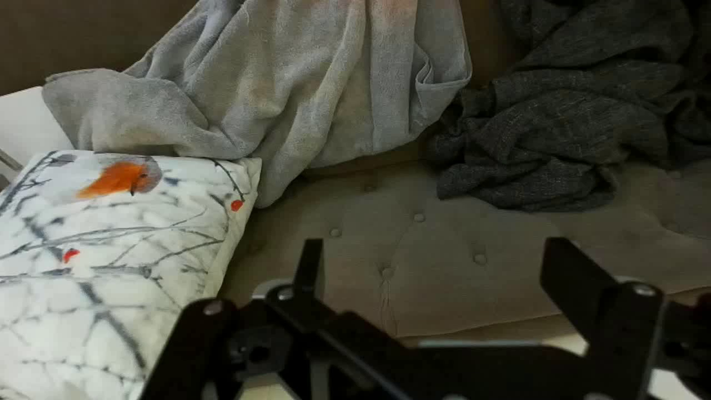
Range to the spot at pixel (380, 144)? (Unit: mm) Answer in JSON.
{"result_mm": 743}

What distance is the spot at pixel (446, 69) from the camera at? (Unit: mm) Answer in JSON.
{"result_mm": 670}

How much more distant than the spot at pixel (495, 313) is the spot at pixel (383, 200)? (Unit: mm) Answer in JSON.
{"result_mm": 152}

